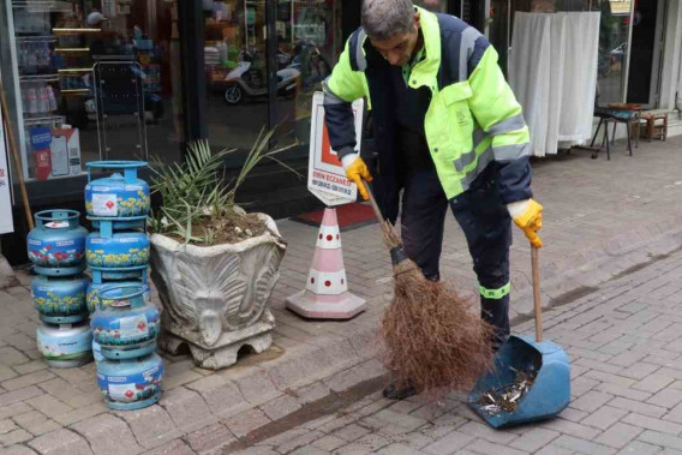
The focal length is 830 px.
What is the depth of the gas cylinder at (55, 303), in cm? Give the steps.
Opposite edges: (31, 300), (86, 300)
Actual size ≈ 28.6 cm
Size in pixels = 86 - 31 = 55 px
Distance from the camera = focal length × actual size / size in pixels = 830 × 28.6 / 55 = 431.6 cm
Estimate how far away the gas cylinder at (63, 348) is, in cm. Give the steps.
Opposite edges: (36, 345), (91, 345)
Actual size ≈ 29.7 cm
Size in pixels = 91 - 36 = 55 px
Distance from the camera = focal length × actual size / size in pixels = 830 × 29.7 / 55 = 448.2 cm
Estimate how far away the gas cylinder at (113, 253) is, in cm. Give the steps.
Opposite edges: (85, 256), (149, 256)
Actual size ≈ 33.0 cm
Size in pixels = 149 - 85 = 64 px
Distance from the camera = focal length × actual size / size in pixels = 830 × 33.0 / 64 = 428.0 cm
